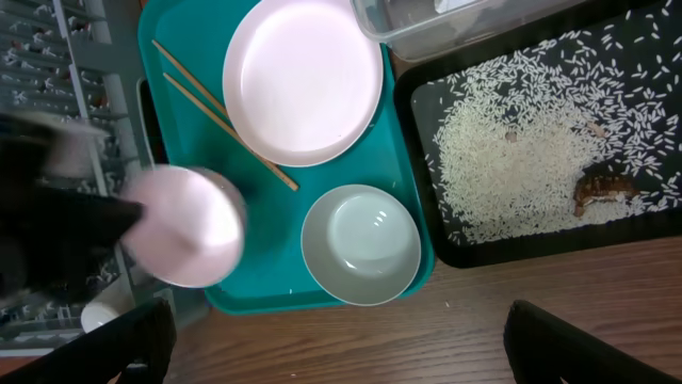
Input: the depth at the spot at pixel x=151, y=106? Measure in centimeters. Reply in plain English.
Output: From the viewpoint of this photo, the spot at pixel x=151, y=106 is 44.1 centimetres away.
Input: Depth reading at the spot at pixel x=398, y=318? Measure in centimeters. Reply in plain English.
Output: In this image, the depth of the spot at pixel x=398, y=318 is roughly 37.9 centimetres.
Input: how far away is the spot at pixel x=151, y=106 from the spot at pixel x=78, y=284
Measure in centimeters. Reply in plain English.
Output: Measured point to point, the spot at pixel x=78, y=284 and the spot at pixel x=151, y=106 are 26.8 centimetres apart.
Input: Estimate the camera's range to the spot at pixel x=78, y=284. Measure in centimeters. Reply in plain English.
Output: The spot at pixel x=78, y=284 lies at roughly 24.5 centimetres from the camera.
Input: Distance of the spot at pixel x=435, y=84 relative to the spot at pixel x=398, y=318? Measure in centimeters. Reply in plain English.
Output: As the crow flies, the spot at pixel x=398, y=318 to the spot at pixel x=435, y=84 is 24.8 centimetres.
